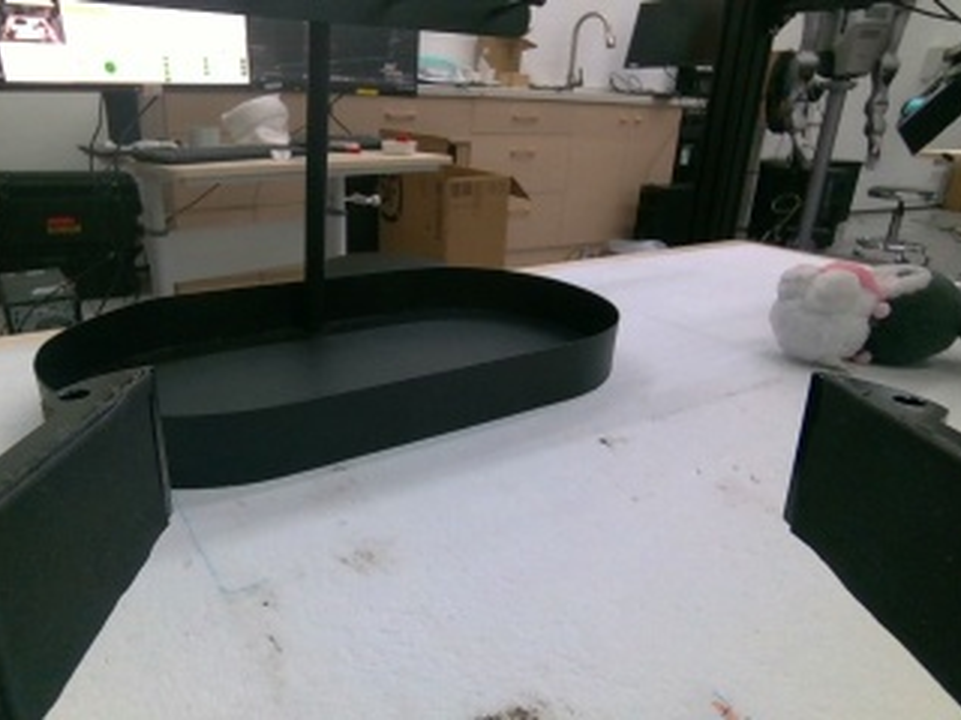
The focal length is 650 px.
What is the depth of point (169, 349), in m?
0.35
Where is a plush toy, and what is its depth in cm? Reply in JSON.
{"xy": [887, 313], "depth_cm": 35.8}
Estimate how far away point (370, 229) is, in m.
2.51
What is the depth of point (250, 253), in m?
1.94
